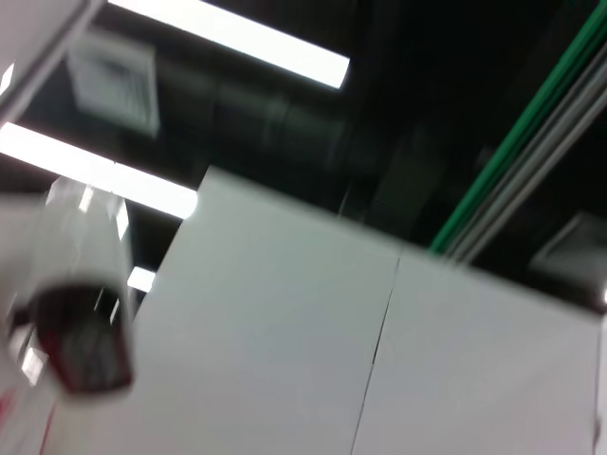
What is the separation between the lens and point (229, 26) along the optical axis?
105.06 inches

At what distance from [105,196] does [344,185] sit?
295.2cm

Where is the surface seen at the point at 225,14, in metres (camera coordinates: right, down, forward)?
(-0.394, -1.003, 2.690)

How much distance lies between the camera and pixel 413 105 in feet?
9.181

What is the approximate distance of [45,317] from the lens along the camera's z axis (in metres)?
0.304

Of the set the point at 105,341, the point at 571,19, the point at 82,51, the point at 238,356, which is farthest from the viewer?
the point at 82,51

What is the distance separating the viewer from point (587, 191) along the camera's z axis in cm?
276.3

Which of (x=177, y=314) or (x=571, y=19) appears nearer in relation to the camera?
(x=177, y=314)

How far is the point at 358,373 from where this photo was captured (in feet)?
3.095

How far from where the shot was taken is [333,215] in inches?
139.97

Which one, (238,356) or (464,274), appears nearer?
(238,356)

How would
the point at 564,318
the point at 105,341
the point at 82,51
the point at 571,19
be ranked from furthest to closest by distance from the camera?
the point at 82,51 > the point at 571,19 > the point at 564,318 > the point at 105,341

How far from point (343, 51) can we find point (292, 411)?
2.140 metres

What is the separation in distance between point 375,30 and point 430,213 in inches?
44.43

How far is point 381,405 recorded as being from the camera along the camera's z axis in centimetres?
92.6

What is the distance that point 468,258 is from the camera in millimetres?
3107

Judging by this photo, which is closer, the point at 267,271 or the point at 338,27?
the point at 267,271

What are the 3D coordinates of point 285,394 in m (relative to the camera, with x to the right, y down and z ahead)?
(-0.039, 0.259, 0.904)

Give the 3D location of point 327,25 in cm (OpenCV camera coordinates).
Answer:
(8.1, -94.0, 264.4)

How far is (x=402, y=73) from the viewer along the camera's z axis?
106.38 inches

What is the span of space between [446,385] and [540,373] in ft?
0.580

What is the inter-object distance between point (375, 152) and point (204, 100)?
3.113 feet

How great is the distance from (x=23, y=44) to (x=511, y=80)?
7.917 feet
